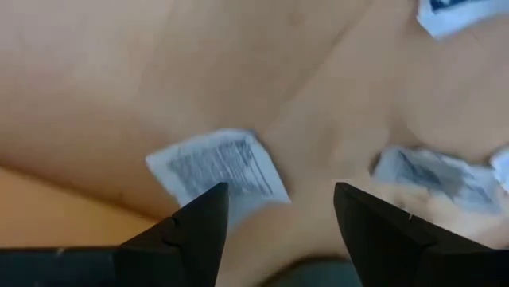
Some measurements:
- EE-frame delta to the small white packet located at [221, 156]: 2.4 centimetres left, 1.6 centimetres up, 0.1 centimetres back.
